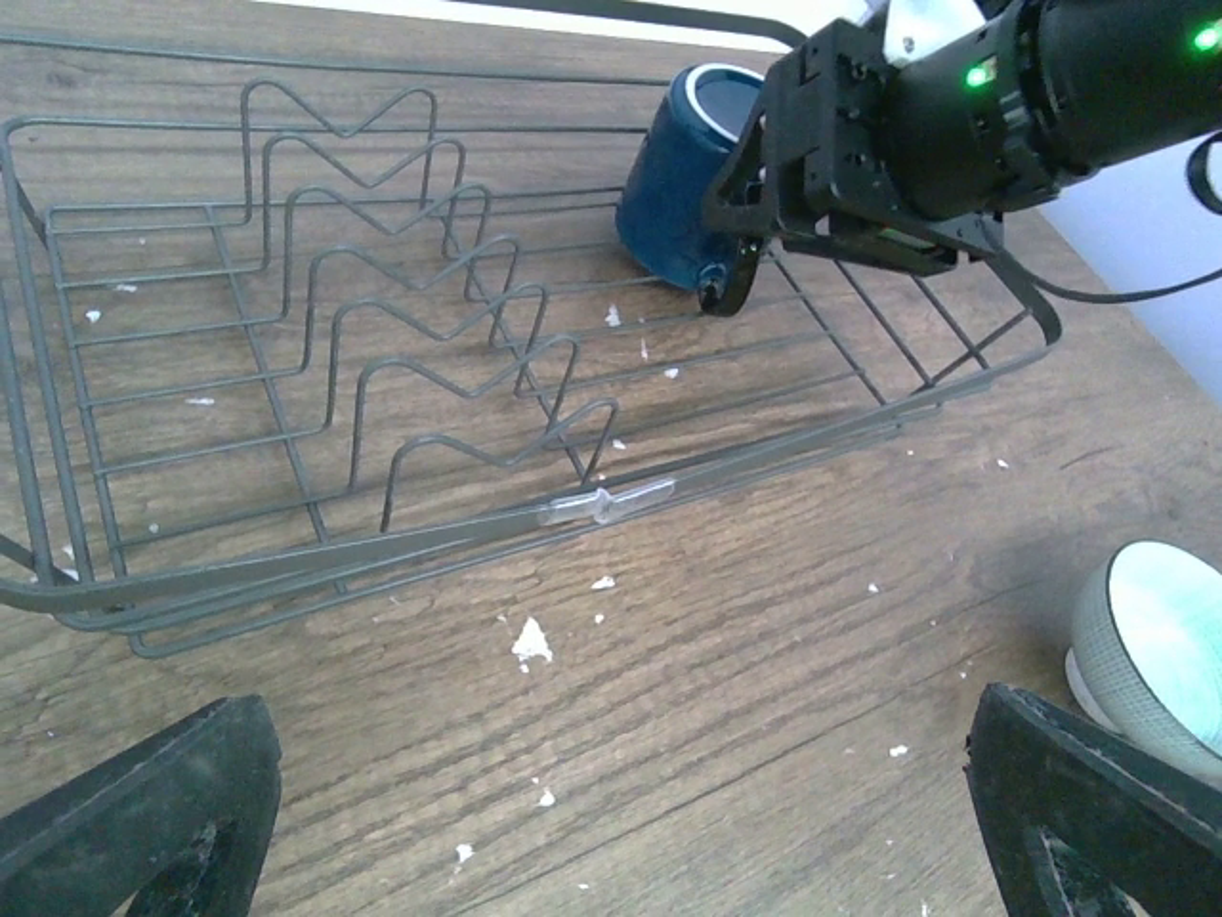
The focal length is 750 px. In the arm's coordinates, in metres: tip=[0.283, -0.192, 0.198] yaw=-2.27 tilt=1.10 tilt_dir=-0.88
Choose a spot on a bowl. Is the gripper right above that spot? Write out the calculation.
Bowl: at (1142, 606)
Spot straight below the gripper: (430, 905)
Gap right in the picture ≈ 0.341 m
Gap up in the picture ≈ 0.141 m
Picture right, in the arm's axes = (cos(yaw), sin(yaw)) = (cos(-2.27), sin(-2.27)) = (-0.644, -0.765)
Picture up, in the arm's axes = (-sin(yaw), cos(yaw)) = (0.765, -0.644)
Move = gap right · picture right + gap up · picture up = 0.341 · (-0.644, -0.765) + 0.141 · (0.765, -0.644) = (-0.112, -0.352) m
Target = tip + move = (0.283, -0.192) + (-0.112, -0.352) = (0.171, -0.544) m
Distance to move = √((-0.112)² + (-0.352)²) = 0.369 m
Lined up (within 0.02 m)? 0.369 ≥ 0.02, so no
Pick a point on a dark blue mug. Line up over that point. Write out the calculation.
Dark blue mug: at (711, 96)
Spot straight below the gripper: (430, 905)
Gap right in the picture ≈ 0.072 m
Gap up in the picture ≈ 0.334 m
Picture right, in the arm's axes = (cos(yaw), sin(yaw)) = (cos(-2.27), sin(-2.27)) = (-0.644, -0.765)
Picture up, in the arm's axes = (-sin(yaw), cos(yaw)) = (0.765, -0.644)
Move = gap right · picture right + gap up · picture up = 0.072 · (-0.644, -0.765) + 0.334 · (0.765, -0.644) = (0.209, -0.270) m
Target = tip + move = (0.283, -0.192) + (0.209, -0.270) = (0.492, -0.462) m
Distance to move = √(0.209² + (-0.270)²) = 0.341 m
Lined up before moving (within 0.02 m)? 0.341 ≥ 0.02, so no
